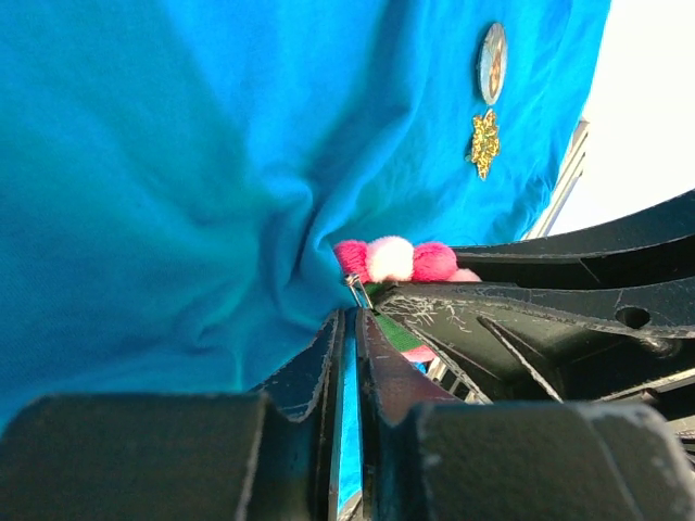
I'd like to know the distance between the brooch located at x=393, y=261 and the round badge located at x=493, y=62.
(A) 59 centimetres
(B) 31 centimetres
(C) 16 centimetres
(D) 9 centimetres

(C) 16 centimetres

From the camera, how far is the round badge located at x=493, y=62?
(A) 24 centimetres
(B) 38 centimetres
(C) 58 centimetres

(A) 24 centimetres

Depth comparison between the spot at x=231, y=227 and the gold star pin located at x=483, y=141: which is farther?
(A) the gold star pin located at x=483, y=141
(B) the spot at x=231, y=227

(A) the gold star pin located at x=483, y=141

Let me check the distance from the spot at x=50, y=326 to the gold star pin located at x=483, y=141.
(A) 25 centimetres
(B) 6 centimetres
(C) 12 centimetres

(A) 25 centimetres

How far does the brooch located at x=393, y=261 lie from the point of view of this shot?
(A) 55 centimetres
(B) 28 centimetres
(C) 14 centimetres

(C) 14 centimetres

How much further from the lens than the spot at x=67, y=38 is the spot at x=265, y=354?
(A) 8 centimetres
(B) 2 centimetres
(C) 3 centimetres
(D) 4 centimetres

(A) 8 centimetres

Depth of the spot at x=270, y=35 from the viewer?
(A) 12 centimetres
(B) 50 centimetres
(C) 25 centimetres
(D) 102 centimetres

(A) 12 centimetres

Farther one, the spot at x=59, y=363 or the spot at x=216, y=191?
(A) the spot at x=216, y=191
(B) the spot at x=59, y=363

(A) the spot at x=216, y=191

